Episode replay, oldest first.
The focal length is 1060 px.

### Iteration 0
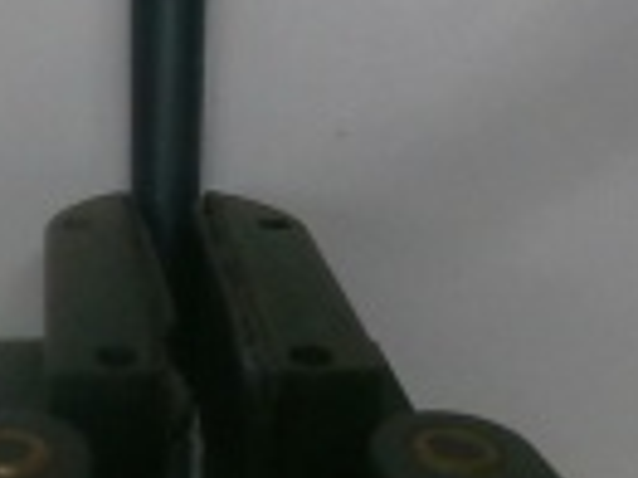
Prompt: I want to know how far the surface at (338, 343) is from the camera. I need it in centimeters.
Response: 7.7 cm

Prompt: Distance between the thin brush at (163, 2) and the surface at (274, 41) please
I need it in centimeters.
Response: 1.3 cm


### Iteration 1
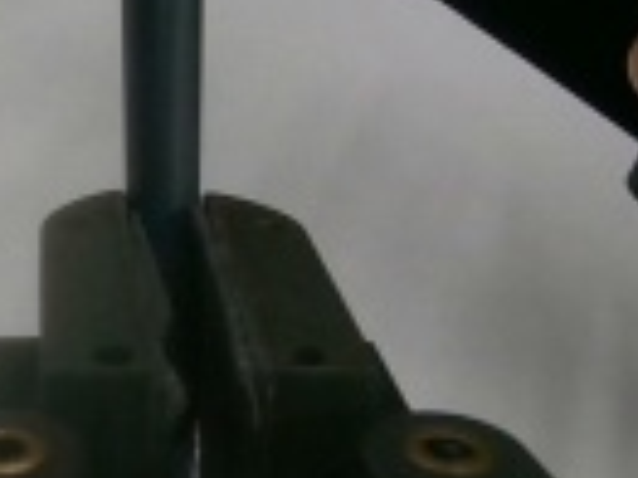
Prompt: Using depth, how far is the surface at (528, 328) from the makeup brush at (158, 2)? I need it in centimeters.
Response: 28.8 cm

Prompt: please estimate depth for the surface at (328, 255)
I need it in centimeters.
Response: 32.6 cm

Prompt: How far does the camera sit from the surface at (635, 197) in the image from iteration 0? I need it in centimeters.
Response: 12.4 cm


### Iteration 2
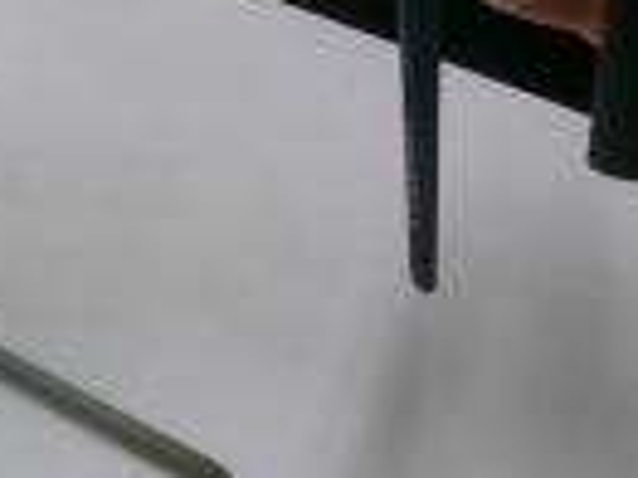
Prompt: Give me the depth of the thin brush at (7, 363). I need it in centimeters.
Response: 27.7 cm

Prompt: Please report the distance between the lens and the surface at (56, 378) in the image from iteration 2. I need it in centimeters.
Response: 27.8 cm


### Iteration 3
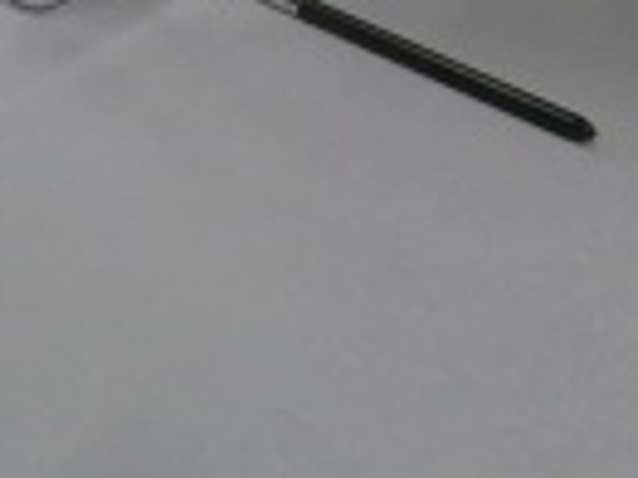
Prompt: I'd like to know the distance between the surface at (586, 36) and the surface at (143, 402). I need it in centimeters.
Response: 25.2 cm

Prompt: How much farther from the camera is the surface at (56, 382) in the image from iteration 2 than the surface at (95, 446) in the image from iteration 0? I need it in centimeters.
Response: 20.5 cm


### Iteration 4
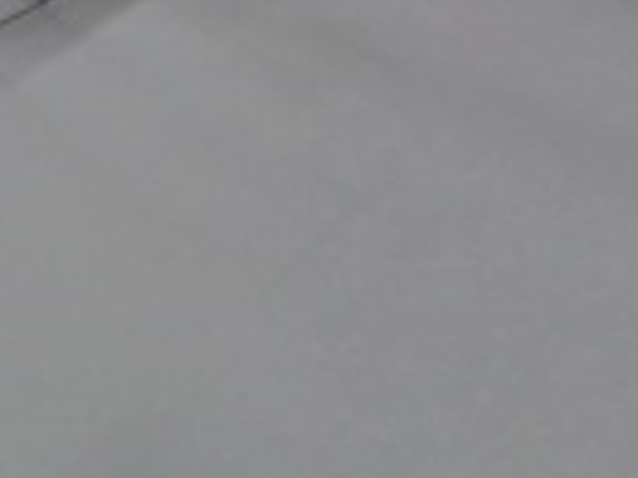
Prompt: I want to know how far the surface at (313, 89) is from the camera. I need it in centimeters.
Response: 32.8 cm

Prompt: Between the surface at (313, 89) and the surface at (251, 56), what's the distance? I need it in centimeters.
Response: 2.5 cm

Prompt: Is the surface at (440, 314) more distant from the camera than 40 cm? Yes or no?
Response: no

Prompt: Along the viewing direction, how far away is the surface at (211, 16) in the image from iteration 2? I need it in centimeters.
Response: 54.6 cm

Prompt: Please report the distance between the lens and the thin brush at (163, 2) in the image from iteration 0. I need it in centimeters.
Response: 10.8 cm

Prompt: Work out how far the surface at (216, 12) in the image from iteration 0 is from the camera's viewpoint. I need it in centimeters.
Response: 11.3 cm

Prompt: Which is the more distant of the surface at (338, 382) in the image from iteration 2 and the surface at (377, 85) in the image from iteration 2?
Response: the surface at (377, 85) in the image from iteration 2

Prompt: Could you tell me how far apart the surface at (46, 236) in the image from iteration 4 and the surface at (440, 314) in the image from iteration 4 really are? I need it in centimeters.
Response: 9.5 cm

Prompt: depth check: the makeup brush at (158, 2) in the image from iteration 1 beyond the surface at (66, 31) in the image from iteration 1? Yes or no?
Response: no

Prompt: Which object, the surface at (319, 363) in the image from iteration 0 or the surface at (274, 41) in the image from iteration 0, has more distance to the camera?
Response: the surface at (274, 41) in the image from iteration 0

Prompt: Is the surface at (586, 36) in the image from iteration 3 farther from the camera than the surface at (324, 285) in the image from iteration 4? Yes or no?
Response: yes

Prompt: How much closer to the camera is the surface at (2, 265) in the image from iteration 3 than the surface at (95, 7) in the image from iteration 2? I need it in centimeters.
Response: 27.5 cm

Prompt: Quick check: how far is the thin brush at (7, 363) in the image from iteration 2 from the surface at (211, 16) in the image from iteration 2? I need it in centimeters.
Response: 30.9 cm

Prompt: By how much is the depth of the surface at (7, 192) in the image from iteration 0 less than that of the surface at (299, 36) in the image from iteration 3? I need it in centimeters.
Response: 25.2 cm

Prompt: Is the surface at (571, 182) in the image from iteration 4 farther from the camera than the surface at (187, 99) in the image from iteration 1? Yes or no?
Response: yes

